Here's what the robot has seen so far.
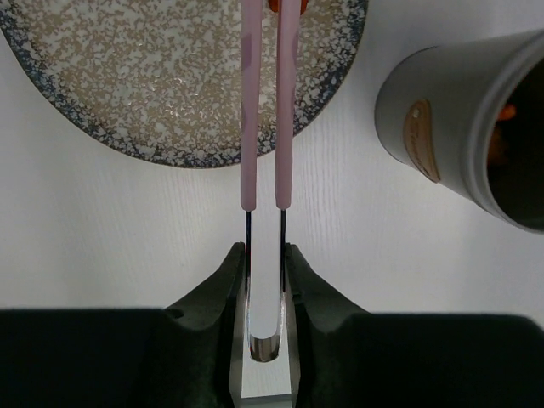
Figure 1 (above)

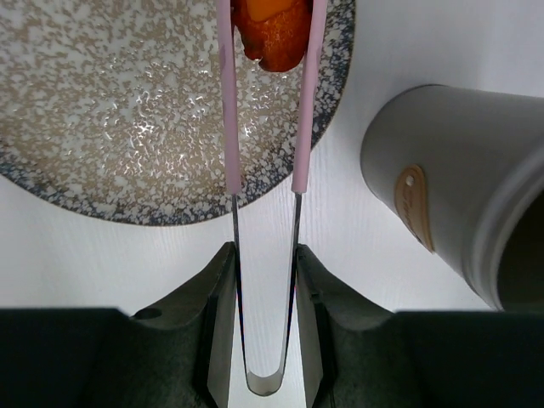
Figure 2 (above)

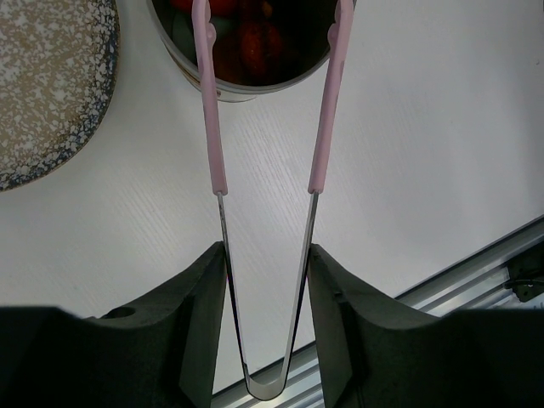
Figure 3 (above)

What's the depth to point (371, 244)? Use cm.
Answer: Approximately 38.5 cm
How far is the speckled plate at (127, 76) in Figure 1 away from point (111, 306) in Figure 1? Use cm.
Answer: Approximately 24.2 cm
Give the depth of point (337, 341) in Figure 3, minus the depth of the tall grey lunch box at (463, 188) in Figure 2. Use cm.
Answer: -6.6 cm
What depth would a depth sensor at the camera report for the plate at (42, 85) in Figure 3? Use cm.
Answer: Approximately 27.3 cm
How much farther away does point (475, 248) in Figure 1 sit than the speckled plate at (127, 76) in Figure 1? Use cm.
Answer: Approximately 8.5 cm
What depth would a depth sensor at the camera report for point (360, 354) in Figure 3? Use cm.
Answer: Approximately 6.5 cm
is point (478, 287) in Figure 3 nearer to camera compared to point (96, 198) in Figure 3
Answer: No
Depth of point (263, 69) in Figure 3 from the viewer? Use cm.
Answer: Approximately 21.4 cm
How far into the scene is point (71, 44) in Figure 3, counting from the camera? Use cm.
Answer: Approximately 26.9 cm
